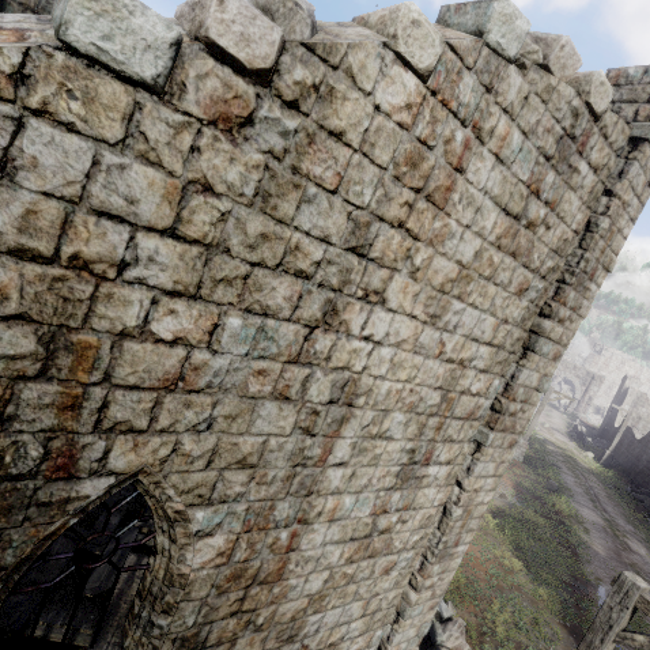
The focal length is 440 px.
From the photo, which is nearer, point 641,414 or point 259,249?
point 259,249

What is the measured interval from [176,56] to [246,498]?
468 cm

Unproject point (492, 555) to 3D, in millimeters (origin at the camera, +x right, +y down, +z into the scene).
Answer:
(5631, 7716, 14452)

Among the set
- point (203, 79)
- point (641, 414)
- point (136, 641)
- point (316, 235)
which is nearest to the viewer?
point (203, 79)

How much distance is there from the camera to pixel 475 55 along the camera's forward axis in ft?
15.9

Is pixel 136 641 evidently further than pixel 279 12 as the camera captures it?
Yes

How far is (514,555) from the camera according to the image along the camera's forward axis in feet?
49.2

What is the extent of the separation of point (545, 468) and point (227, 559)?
2641 cm

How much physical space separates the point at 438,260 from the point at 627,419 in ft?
117

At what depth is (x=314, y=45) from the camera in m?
3.76

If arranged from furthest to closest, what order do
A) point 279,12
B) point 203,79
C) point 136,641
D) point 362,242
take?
point 136,641, point 362,242, point 279,12, point 203,79

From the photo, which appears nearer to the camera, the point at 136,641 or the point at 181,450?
the point at 181,450

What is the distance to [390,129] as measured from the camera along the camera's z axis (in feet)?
15.0

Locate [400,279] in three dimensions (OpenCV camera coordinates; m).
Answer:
(0.97, -0.58, 5.57)

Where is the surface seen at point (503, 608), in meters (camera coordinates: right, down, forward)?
(5.00, 7.92, 12.05)

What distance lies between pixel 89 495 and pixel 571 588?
1631 cm

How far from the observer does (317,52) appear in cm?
380

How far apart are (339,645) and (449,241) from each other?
25.0 feet

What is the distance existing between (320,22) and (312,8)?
80 cm

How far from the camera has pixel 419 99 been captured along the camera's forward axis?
4644 millimetres

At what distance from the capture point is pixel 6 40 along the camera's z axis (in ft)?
8.98

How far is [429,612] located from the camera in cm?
938

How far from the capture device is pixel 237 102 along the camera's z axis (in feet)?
11.7
